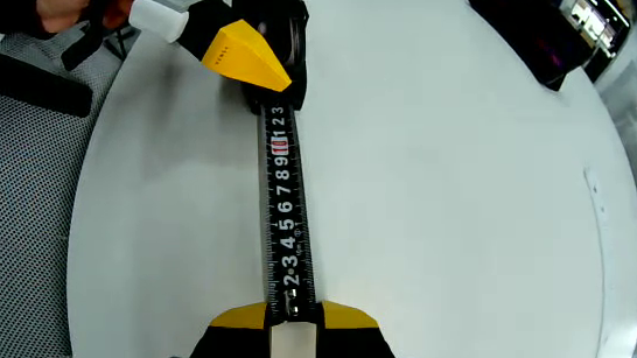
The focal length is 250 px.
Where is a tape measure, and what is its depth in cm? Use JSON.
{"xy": [289, 288], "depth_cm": 11.0}
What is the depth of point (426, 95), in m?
0.178
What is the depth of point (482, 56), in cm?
20.6
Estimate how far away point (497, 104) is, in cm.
17.7
